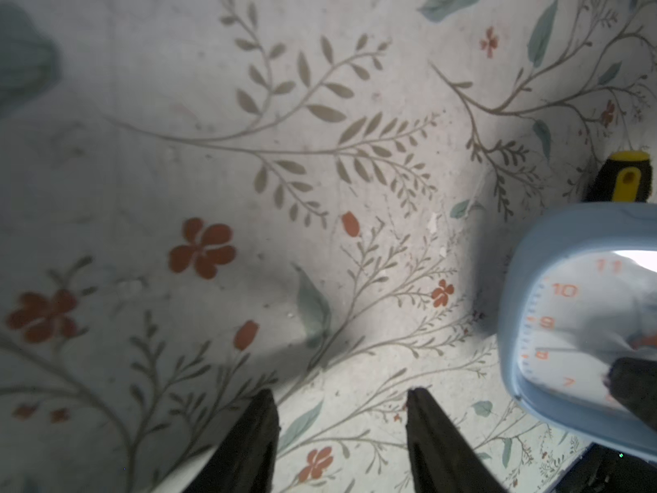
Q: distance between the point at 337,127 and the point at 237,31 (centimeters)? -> 3.5cm
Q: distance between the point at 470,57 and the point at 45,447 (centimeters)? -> 17.3cm
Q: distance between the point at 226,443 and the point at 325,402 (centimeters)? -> 4.6cm
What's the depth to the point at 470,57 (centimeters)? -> 10.6cm
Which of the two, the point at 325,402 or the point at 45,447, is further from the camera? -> The point at 325,402
